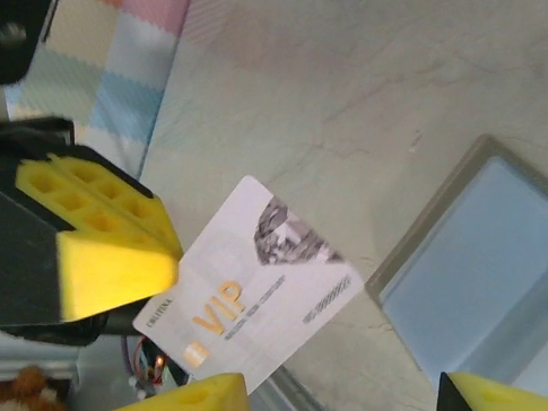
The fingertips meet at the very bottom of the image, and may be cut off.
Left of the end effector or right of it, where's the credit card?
left

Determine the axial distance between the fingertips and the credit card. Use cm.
6.4 cm

